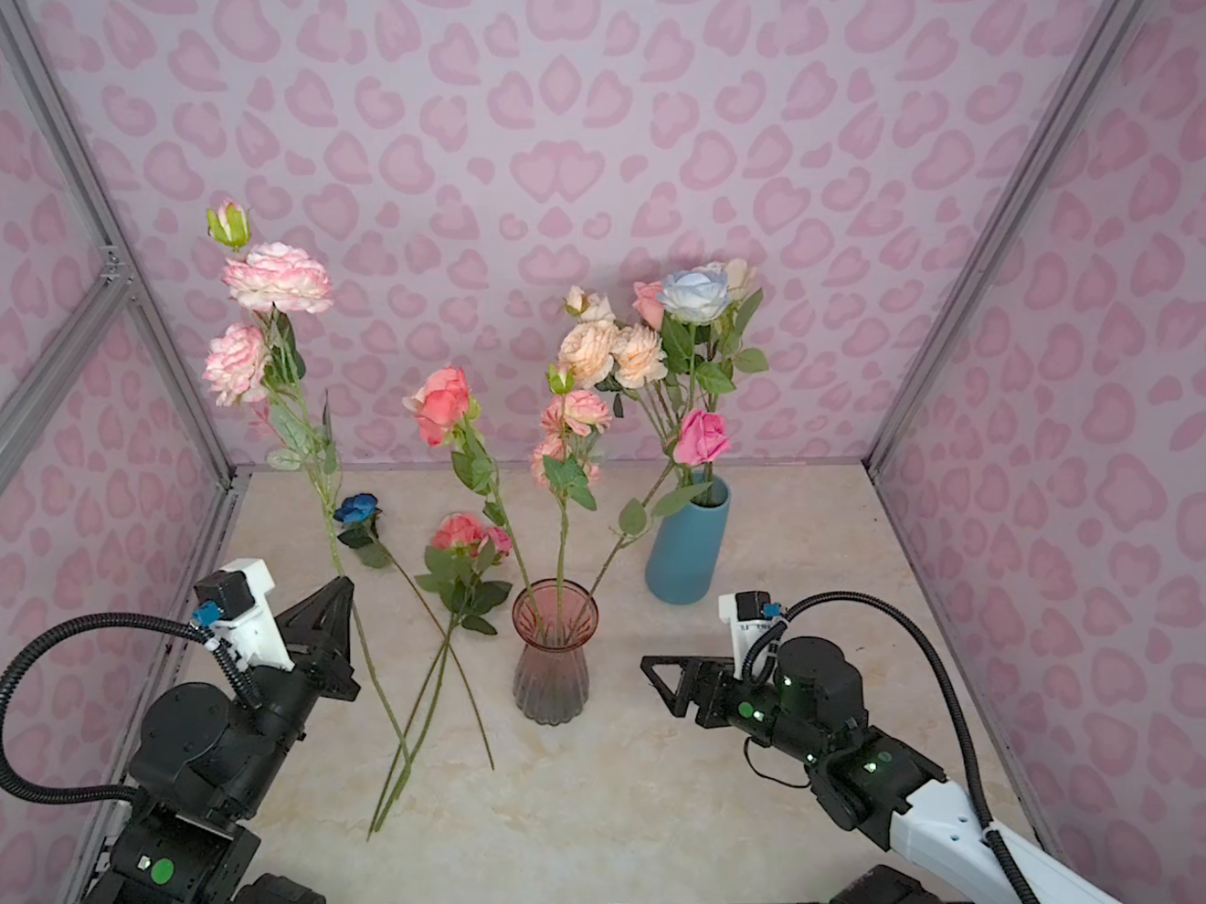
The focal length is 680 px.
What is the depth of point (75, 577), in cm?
88.1
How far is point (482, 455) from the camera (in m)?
0.716
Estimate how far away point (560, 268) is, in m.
0.992
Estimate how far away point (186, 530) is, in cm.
116.9
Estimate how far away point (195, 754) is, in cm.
43.5
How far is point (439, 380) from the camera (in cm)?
69.9
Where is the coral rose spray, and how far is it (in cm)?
(567, 466), 69.9 cm
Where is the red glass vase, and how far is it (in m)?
(555, 618), 0.828 m
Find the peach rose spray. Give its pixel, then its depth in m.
(597, 348), 0.733 m
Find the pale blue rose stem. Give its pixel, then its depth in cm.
(695, 297), 73.1 cm
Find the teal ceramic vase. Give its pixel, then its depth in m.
(685, 552), 1.007 m
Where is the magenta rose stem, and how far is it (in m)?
(700, 438), 0.649 m
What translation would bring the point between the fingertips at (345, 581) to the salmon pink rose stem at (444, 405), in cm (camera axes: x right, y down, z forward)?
8.4, -17.4, 6.9
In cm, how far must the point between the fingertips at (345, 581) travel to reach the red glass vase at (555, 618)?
29.2
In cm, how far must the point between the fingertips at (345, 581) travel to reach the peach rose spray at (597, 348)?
35.9
